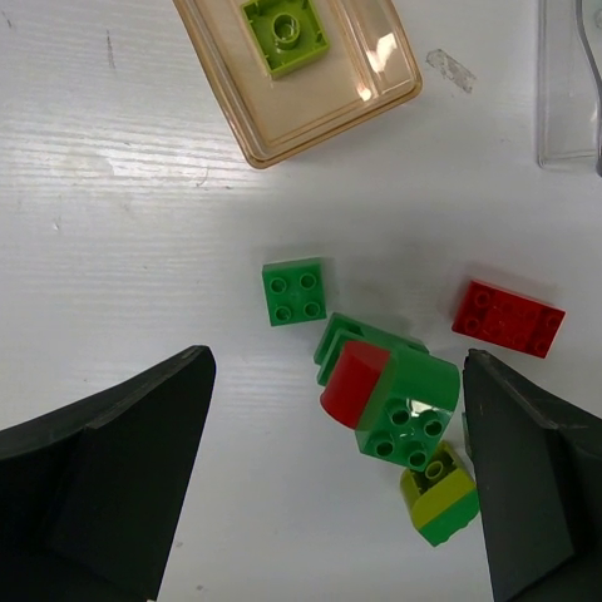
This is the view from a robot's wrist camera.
Suppose a half-photo thumbnail must exclude the green brick @ (406,414). Which half, left or right, should it show?
A) right
B) left
Answer: B
Suppose the green brick @ (406,414) leans over sideways onto the green lego @ (292,282). Which side of the green brick @ (406,414) should be propped, right or left, camera's view?
A) right
B) left
Answer: B
